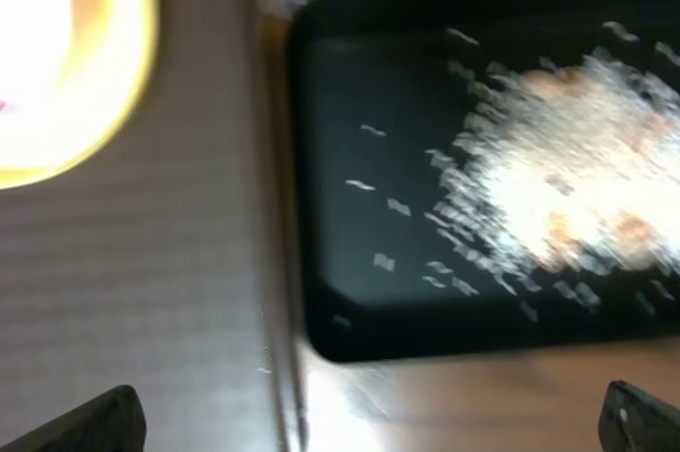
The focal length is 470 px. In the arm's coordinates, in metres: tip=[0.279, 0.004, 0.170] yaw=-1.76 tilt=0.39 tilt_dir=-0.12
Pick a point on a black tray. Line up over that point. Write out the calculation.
Black tray: at (374, 49)
Where the gripper would land: (372, 302)
Offset right in the image ≈ 0.000 m
Offset up in the image ≈ 0.147 m
Image right, in the arm's axes = (cos(yaw), sin(yaw)) = (cos(-1.76), sin(-1.76)) = (-0.188, -0.982)
Image up, in the arm's axes = (-sin(yaw), cos(yaw)) = (0.982, -0.188)
Move = offset right × image right + offset up × image up = 0.000 × (-0.188, -0.982) + 0.147 × (0.982, -0.188) = (0.144, -0.028) m
New position = tip + move = (0.279, 0.004) + (0.144, -0.028) = (0.423, -0.024) m
Length of the move = √(0.144² + (-0.028)²) = 0.147 m
Lined up before the move (within 0.02 m)? 0.147 ≥ 0.02, so no
